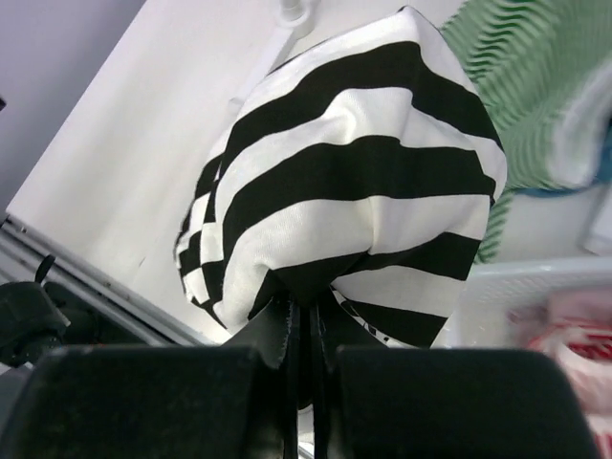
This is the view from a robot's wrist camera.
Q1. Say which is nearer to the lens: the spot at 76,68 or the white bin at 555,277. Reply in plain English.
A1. From the camera's viewpoint, the closer of the spot at 76,68 and the white bin at 555,277 is the white bin at 555,277.

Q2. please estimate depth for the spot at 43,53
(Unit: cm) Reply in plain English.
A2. In camera coordinates, the spot at 43,53 has a depth of 61.1 cm.

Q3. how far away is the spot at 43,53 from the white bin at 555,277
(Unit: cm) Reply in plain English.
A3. Between the white bin at 555,277 and the spot at 43,53, the distance is 79.6 cm.

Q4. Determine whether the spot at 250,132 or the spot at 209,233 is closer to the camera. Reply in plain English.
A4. Of the spot at 250,132 and the spot at 209,233, the lower depth value goes to the spot at 250,132.

